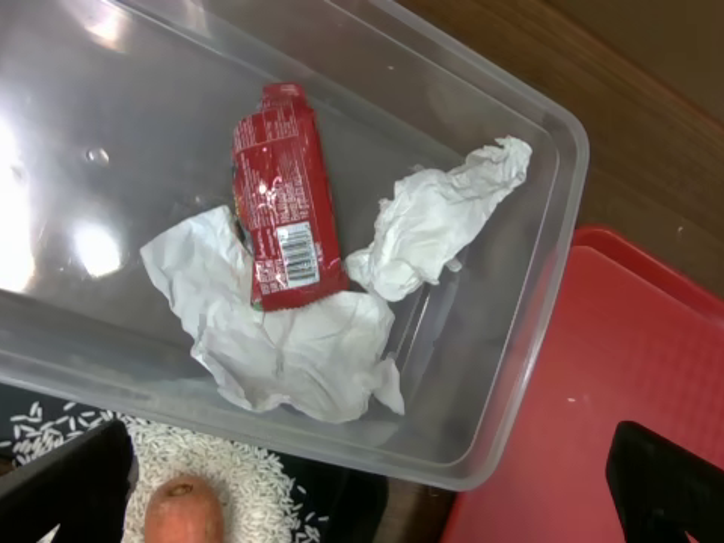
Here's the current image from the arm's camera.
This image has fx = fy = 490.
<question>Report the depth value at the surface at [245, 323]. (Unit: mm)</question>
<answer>Roughly 252 millimeters.</answer>
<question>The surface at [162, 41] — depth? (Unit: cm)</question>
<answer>Around 26.7 centimeters.</answer>
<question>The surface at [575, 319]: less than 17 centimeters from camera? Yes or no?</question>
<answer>No</answer>
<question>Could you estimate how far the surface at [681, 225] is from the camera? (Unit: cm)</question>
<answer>The camera is 40.2 centimeters from the surface at [681, 225].</answer>
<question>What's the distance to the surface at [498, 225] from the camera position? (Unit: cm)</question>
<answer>About 27.4 centimeters from the camera.</answer>
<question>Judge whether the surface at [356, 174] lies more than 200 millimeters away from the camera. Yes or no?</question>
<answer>Yes</answer>
